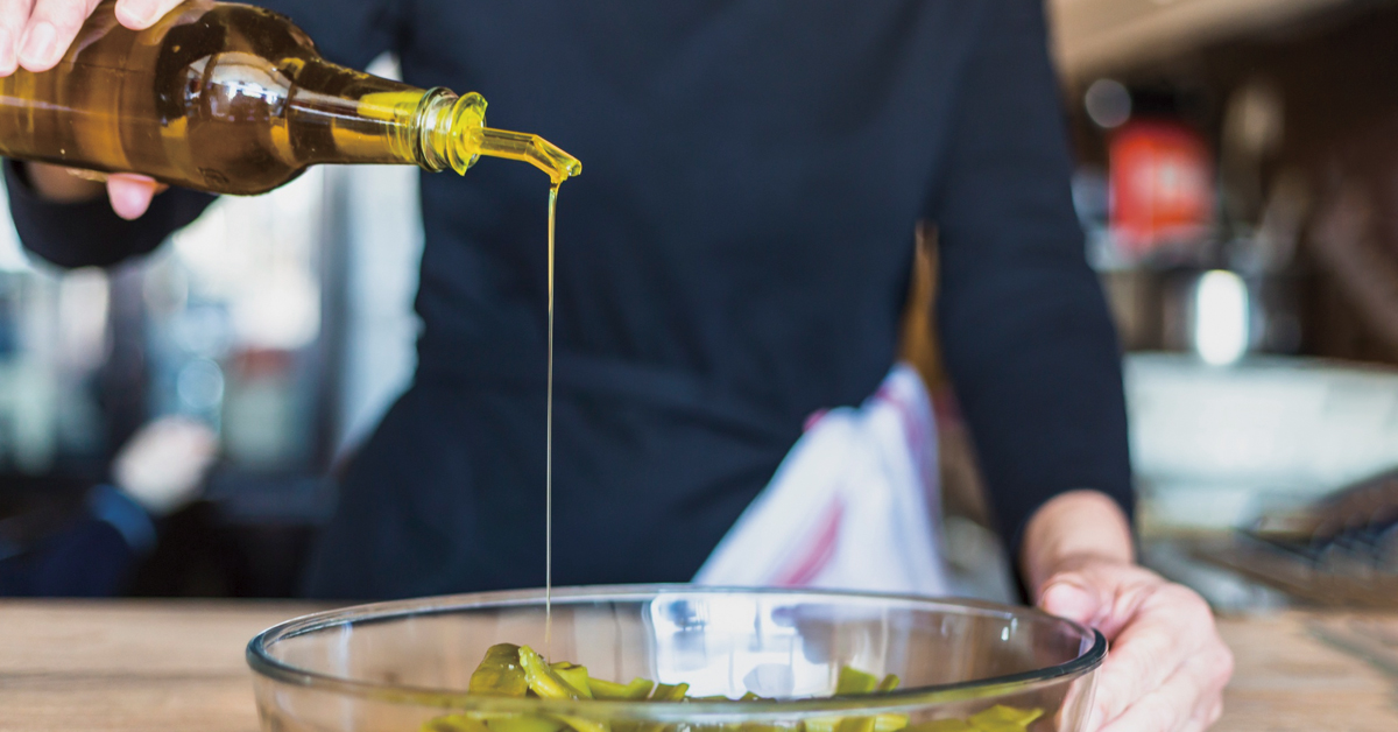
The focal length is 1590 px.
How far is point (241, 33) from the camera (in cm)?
52.2
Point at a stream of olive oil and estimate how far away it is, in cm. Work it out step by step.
Location: (548, 440)
Opposite edges: (548, 657), (557, 180)
Size in pixels = √((557 - 548)² + (657 - 180)²) = 477 px
True size ≈ 15.8 cm
Depth = focal length · true size / size in pixels = 1590 · 15.8 / 477 = 52.7 cm
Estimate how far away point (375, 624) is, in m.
0.470
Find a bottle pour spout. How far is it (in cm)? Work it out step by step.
Location: (527, 152)
Opposite edges: (471, 132), (581, 171)
Size in pixels = √((581 - 471)² + (171 - 132)²) = 117 px
True size ≈ 3.6 cm
Depth = focal length · true size / size in pixels = 1590 · 3.6 / 117 = 48.9 cm
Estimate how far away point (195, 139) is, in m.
0.526
